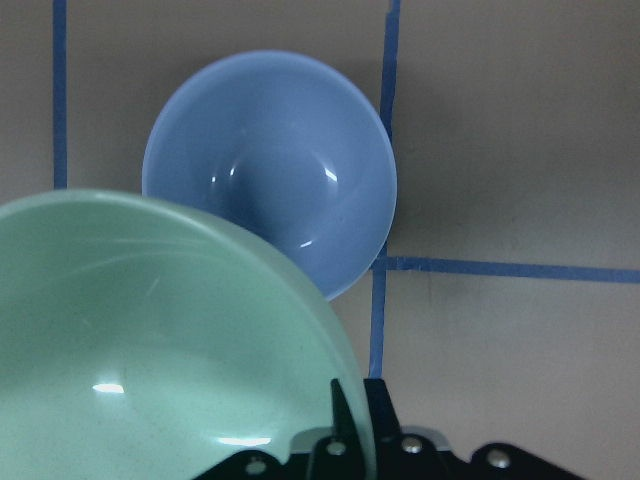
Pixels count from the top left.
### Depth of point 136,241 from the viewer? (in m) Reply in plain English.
The camera is separated from point 136,241 by 0.167 m.

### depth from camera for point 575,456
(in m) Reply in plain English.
Along the camera's viewing axis, point 575,456 is 0.360 m out.

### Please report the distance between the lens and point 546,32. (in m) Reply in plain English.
Seen from the camera, point 546,32 lies at a depth of 0.332 m.

